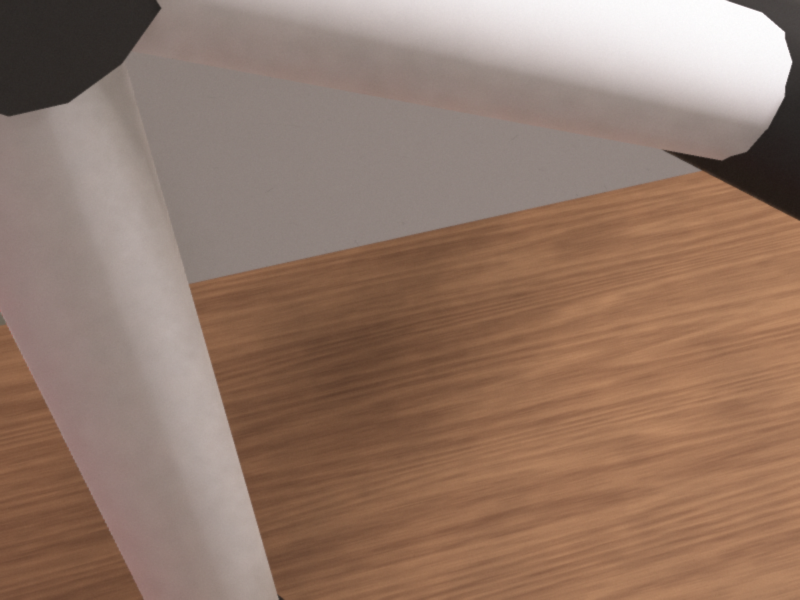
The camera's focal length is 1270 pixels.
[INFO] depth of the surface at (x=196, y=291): 31 inches
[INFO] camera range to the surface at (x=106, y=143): 11 inches
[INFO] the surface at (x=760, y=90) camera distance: 15 inches
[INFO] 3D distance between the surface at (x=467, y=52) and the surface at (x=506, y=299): 19 inches
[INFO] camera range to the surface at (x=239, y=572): 18 inches
